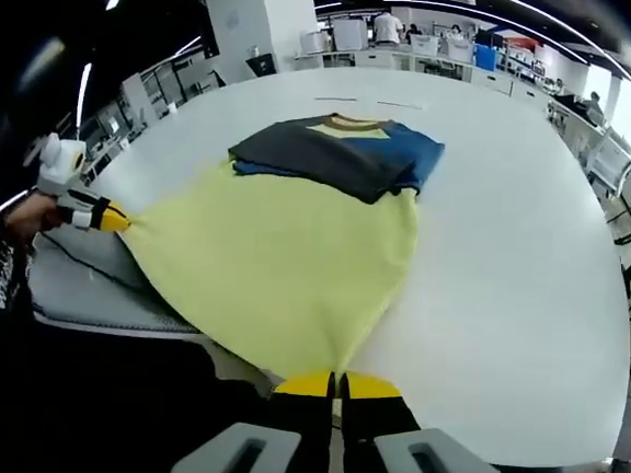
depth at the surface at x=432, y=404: 112 mm.
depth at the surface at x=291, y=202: 246 mm.
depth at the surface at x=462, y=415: 99 mm.
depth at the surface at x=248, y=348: 130 mm.
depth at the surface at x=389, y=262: 174 mm.
